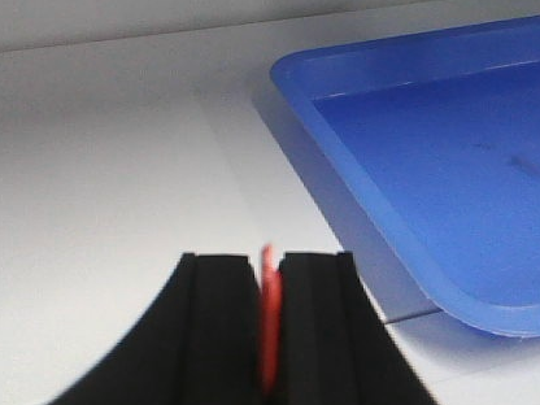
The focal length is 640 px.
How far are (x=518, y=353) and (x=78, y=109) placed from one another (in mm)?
311

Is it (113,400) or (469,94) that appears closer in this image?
(113,400)

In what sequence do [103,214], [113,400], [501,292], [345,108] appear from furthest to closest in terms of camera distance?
[345,108] > [103,214] > [501,292] > [113,400]

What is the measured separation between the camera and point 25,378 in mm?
266

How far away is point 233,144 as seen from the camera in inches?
15.61

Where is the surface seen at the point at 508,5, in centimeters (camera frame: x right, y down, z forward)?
(22.5, -18.6, 58.9)

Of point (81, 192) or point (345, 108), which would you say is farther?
point (345, 108)

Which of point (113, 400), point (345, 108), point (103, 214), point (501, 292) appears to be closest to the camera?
point (113, 400)

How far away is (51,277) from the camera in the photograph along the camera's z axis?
1.018 ft

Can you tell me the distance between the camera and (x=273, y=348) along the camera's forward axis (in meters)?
0.091

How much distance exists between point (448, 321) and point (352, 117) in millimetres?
169

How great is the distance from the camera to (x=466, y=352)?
273 millimetres

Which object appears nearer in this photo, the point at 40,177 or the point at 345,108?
the point at 40,177

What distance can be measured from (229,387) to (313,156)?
307 mm

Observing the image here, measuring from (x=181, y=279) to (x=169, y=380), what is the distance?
2.8 centimetres

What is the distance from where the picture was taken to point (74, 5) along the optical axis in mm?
512

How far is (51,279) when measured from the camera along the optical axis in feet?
1.013

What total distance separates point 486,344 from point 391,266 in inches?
2.19

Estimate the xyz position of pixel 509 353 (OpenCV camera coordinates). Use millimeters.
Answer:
(99, 62, 273)

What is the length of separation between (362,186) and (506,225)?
8.1cm

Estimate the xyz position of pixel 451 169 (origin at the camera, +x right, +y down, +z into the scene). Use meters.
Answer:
(0.105, -0.019, 0.370)

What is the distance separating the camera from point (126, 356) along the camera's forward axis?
0.085 meters

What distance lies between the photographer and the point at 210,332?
93mm
